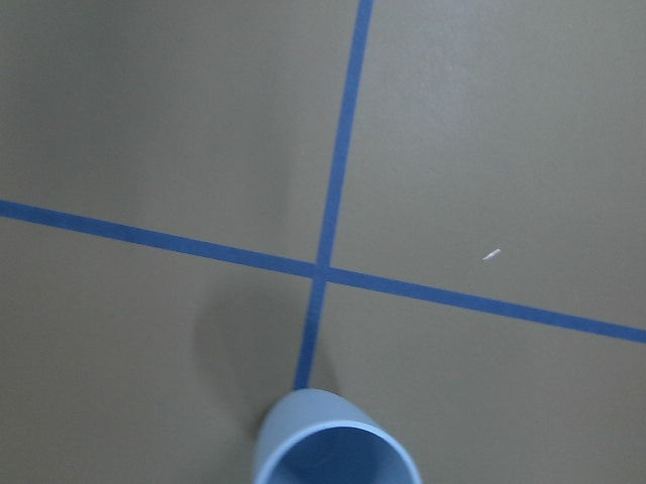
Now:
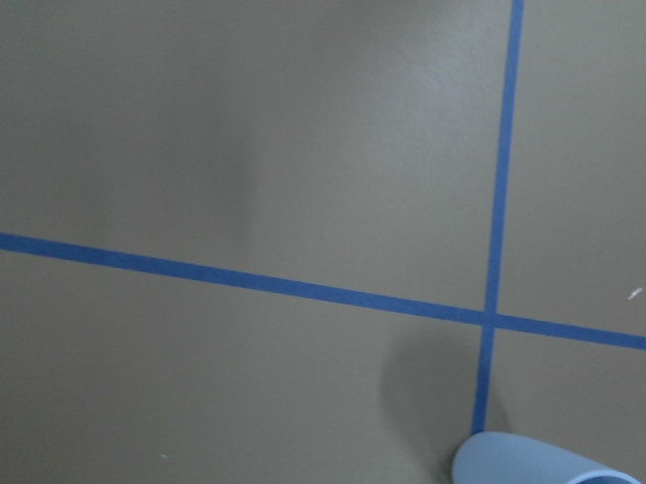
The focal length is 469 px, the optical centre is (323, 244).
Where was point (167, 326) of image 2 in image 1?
out of view
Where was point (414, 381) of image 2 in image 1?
[232, 332]
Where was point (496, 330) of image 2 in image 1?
[327, 283]
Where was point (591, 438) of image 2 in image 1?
[431, 403]
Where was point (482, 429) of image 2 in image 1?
[305, 386]
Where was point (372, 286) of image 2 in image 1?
[191, 231]
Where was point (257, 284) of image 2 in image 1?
[63, 223]
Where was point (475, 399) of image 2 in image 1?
[300, 355]
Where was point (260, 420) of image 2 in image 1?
[59, 363]
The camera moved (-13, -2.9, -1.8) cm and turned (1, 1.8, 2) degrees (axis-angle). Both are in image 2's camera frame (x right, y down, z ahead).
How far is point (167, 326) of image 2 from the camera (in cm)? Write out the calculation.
Same point in image 1: out of view, so can't triangulate
Depth by eye ≈ 29.6 cm
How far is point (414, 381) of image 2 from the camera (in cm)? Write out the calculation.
Same point in image 1: (232, 332)
Lens distortion: small
Corrected for the turn = (232, 332) rotated by (-1, -1.8, -2) degrees = (220, 345)
Shift in x = 220 - 414 = -194 px
Pixels from centre = 220 - 323 = -103 px
Depth = (focal length × move right - pixels from centre × move ahead) / shift = (469 × (-13) - (-103) × (-1.8)) / (-194) = (-6097 - 185.4) / (-194) = -6282.4 / (-194) = 32.4 cm
